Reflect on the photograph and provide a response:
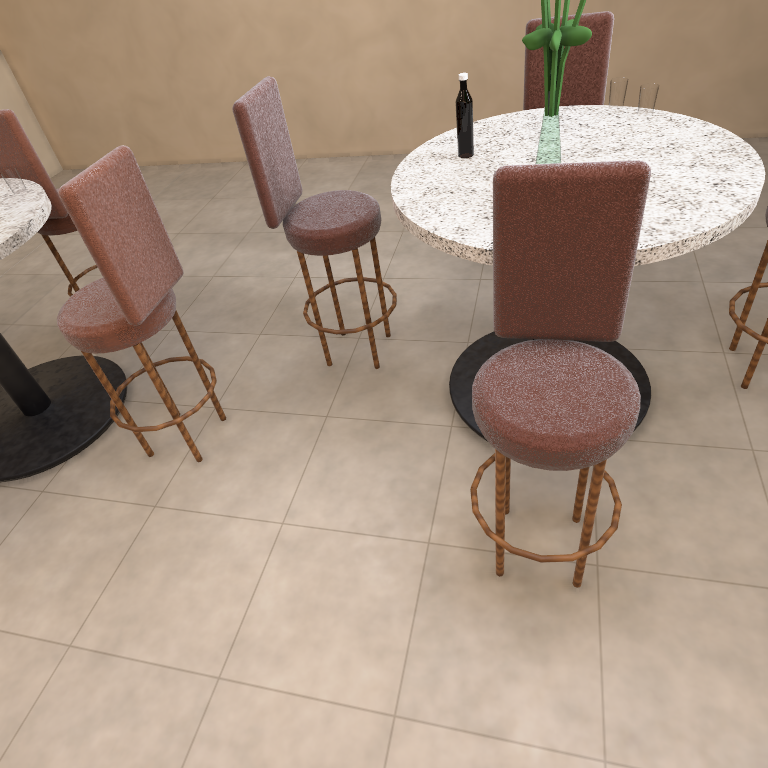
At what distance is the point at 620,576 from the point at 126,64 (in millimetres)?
5579

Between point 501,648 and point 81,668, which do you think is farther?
point 81,668

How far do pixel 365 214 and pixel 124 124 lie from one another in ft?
13.86

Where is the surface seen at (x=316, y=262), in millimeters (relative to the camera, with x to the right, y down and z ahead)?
(-453, -815, 3801)

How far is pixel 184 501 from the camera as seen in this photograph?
2443 mm

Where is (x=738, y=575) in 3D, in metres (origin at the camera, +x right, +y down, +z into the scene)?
(1.183, 0.639, 1.891)

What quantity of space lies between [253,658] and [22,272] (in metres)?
3.75

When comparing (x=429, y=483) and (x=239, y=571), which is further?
(x=429, y=483)

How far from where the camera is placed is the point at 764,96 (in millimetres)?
4099

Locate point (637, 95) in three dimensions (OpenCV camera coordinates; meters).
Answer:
(1.915, -2.179, 4.277)

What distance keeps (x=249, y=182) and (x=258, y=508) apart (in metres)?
3.55

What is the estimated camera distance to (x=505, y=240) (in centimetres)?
146.7

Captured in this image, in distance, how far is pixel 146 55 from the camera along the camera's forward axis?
4916 mm

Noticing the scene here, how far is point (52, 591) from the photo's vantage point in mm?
2202

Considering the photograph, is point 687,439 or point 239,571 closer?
point 239,571

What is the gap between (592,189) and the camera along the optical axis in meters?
1.33

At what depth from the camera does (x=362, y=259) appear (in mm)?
3748

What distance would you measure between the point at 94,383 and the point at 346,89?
10.561ft

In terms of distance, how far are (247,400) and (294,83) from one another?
325.6cm

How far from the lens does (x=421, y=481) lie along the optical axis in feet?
7.71

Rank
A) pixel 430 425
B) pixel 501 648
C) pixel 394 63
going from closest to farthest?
1. pixel 501 648
2. pixel 430 425
3. pixel 394 63

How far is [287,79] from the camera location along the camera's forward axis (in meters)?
4.78

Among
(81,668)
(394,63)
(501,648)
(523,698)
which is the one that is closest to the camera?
(523,698)
